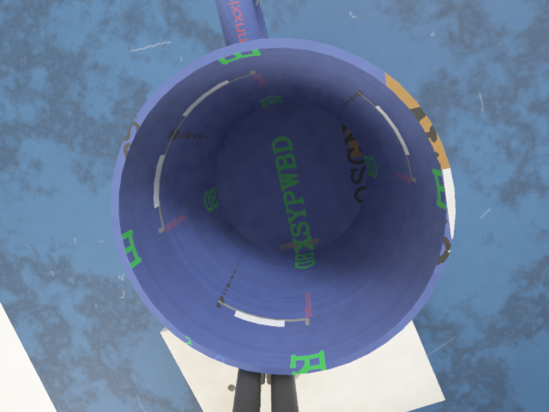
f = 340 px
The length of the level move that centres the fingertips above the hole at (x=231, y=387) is 6.6 cm.
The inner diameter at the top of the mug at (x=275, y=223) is 8.3 cm.
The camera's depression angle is 78°.
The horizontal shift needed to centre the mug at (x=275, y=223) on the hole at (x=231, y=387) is 12.1 cm.
